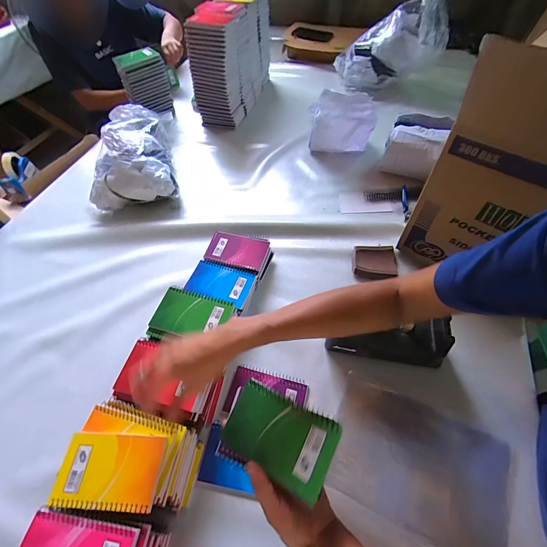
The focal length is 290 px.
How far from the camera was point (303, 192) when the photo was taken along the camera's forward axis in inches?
32.87

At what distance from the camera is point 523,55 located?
293mm

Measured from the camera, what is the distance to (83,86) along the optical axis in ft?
3.94

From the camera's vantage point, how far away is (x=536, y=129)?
371 millimetres

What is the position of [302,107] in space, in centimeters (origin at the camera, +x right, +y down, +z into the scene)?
(12.1, -69.3, 122.7)

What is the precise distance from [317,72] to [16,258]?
1285 mm

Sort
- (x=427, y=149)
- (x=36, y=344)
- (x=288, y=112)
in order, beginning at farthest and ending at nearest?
(x=288, y=112)
(x=427, y=149)
(x=36, y=344)

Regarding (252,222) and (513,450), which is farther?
(252,222)

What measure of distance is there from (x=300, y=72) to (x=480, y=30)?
838mm

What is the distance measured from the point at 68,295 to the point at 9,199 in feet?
2.36

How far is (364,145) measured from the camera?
0.93m

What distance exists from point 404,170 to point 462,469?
0.69 m

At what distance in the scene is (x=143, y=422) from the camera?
416mm

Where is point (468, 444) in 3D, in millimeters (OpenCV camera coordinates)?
(301, 264, 455)

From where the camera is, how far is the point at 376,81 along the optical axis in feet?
3.69

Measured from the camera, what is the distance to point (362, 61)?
1096 millimetres

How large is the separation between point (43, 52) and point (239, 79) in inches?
32.23

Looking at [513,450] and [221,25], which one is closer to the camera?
[513,450]

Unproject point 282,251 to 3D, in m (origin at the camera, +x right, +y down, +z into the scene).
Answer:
(0.023, -0.053, 0.711)

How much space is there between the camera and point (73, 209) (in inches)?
32.30

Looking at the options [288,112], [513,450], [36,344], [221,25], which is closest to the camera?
[513,450]

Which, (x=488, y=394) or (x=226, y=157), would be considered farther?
(x=226, y=157)

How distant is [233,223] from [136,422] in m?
0.47
